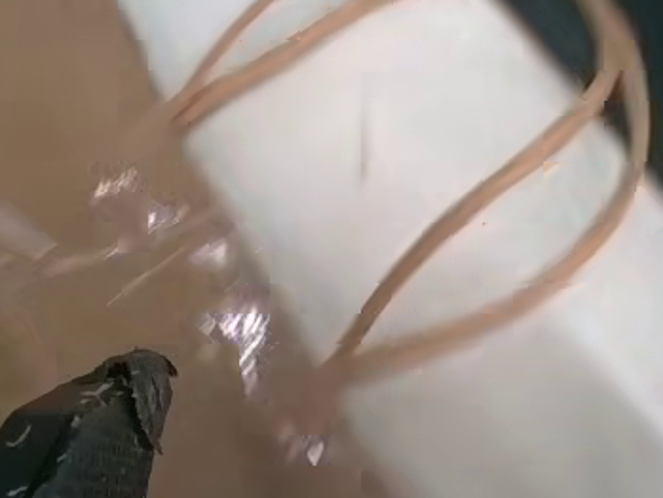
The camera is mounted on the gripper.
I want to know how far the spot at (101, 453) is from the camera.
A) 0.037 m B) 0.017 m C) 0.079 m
C
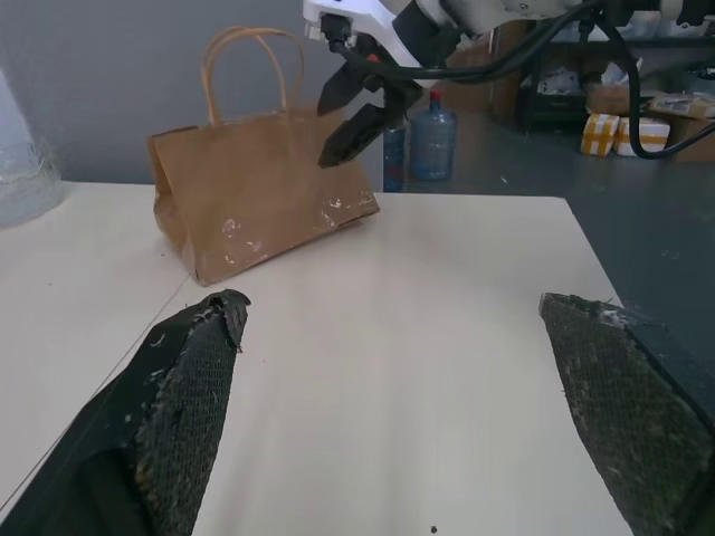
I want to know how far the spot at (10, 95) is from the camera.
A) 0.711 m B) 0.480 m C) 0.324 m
A
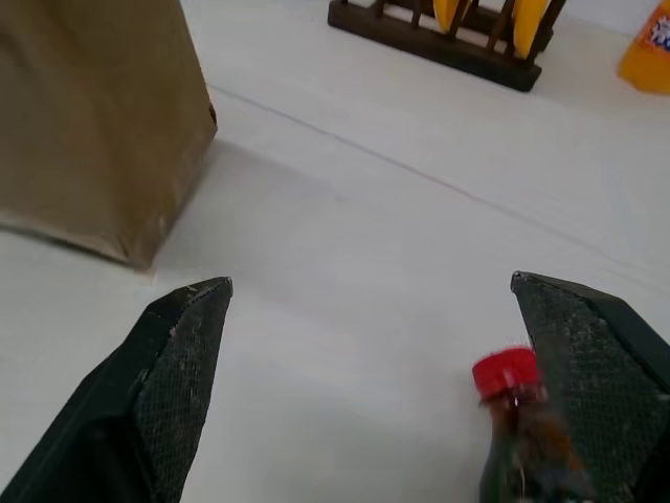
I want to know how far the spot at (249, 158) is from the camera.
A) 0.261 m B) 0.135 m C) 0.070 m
A
